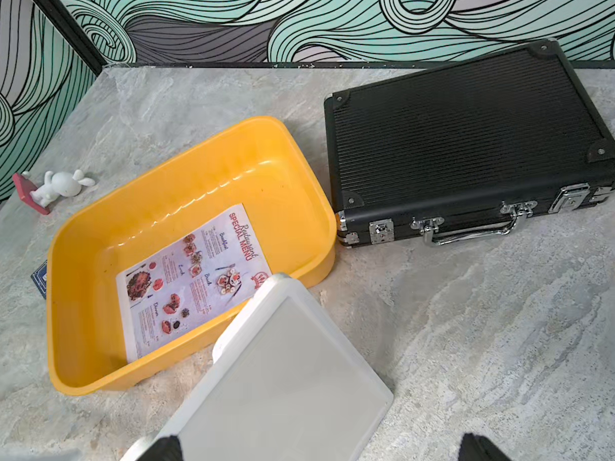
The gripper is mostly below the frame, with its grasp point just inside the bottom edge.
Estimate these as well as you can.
Prompt: How far is it, along the gripper's heading, from the fingertips to the black ribbed case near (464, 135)? Measure in inches. A rough figure will do. Digits only.
Response: 14

Prompt: how much further does the gripper need to advance to be level with the pinkish photo menu
Measure in inches. A rough figure will do. Digits only.
Response: 13

Prompt: How much do the fingers need to go left or right to get in line with the pinkish photo menu? Measure in inches. A rough figure will do.
Response: 6 to the left

Prompt: To grab the black ribbed case, do I steer left or right?
Response: right

